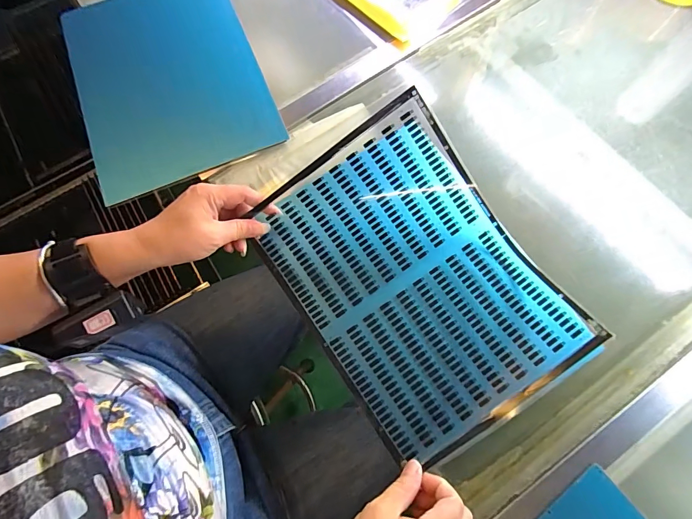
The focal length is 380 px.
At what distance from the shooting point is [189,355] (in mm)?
503

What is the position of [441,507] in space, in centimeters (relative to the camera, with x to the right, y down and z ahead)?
(8.0, 21.0, 32.2)

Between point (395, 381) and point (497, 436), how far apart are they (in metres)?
0.115

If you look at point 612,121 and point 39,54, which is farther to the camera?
point 39,54

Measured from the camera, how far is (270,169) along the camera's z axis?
48.7 cm

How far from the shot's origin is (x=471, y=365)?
1.282 ft

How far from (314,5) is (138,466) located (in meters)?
0.595

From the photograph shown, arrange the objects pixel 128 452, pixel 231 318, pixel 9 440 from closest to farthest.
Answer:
pixel 9 440
pixel 128 452
pixel 231 318

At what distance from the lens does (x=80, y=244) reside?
351mm

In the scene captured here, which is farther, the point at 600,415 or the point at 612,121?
the point at 612,121

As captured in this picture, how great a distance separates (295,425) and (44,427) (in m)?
0.383

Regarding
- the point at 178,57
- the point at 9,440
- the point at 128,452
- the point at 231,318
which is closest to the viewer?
the point at 9,440

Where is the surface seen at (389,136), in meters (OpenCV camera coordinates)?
(0.044, -0.125, 0.389)

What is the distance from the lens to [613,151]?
46.2cm

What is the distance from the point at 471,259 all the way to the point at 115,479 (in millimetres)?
361

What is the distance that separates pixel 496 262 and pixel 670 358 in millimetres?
193

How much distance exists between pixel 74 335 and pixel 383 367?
29.4 cm

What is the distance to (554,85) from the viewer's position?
0.496 m

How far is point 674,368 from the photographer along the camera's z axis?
0.385 m

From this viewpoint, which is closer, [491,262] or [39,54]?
[491,262]

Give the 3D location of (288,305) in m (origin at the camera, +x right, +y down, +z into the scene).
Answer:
(-0.090, 0.073, 0.599)

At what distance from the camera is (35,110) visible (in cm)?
120.4

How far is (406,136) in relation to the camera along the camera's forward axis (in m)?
0.390
